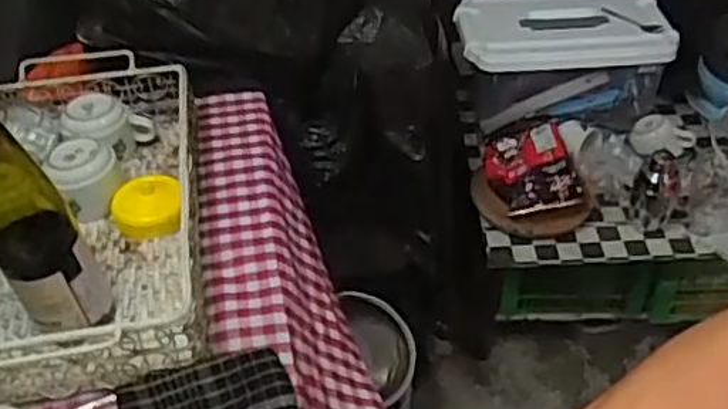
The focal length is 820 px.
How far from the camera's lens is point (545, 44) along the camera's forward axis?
1404 mm

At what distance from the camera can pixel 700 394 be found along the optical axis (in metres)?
0.391

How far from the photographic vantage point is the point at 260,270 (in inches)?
32.87

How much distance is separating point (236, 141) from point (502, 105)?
0.635m

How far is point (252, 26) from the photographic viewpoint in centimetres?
104.7

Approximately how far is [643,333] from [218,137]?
0.982m

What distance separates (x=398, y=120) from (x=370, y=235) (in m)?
0.205

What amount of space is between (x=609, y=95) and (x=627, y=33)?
0.115 metres

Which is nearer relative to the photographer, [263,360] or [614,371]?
[263,360]

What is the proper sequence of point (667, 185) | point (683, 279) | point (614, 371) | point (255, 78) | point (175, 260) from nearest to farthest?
point (175, 260) < point (255, 78) < point (667, 185) < point (683, 279) < point (614, 371)

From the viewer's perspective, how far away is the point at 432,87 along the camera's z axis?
1153 mm

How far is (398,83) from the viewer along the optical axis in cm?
112.3

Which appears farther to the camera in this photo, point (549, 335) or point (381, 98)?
point (549, 335)

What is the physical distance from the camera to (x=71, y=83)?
938 millimetres

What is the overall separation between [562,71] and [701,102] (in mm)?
390

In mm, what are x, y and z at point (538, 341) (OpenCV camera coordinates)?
(341, 268, 1601)

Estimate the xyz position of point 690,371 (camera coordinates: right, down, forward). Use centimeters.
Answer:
(15.8, 8.1, 39.5)

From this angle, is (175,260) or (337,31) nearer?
(175,260)

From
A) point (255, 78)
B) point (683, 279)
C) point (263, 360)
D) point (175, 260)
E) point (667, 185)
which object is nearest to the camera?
point (263, 360)

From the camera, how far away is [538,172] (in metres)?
1.320

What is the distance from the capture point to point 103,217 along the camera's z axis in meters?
0.869

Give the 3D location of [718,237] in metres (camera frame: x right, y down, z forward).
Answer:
(0.583, 0.055, 1.330)

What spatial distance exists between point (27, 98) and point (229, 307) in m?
0.370
